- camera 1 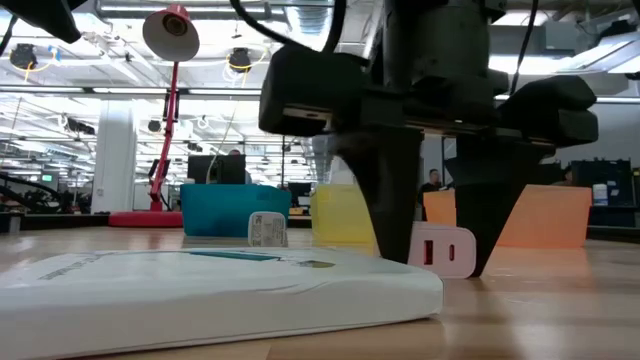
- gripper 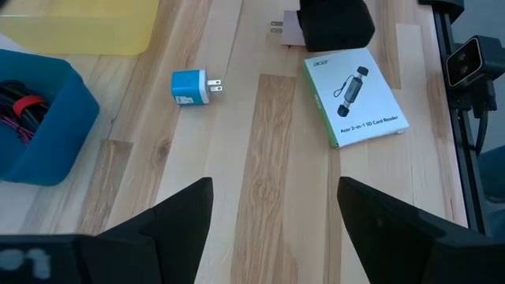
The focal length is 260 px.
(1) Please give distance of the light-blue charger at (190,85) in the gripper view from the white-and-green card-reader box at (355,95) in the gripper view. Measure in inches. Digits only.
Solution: 7.5
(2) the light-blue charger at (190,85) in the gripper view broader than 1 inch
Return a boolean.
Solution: True
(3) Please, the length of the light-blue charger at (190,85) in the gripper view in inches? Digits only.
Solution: 2.3
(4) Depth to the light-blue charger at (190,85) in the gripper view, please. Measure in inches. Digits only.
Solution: 11.2
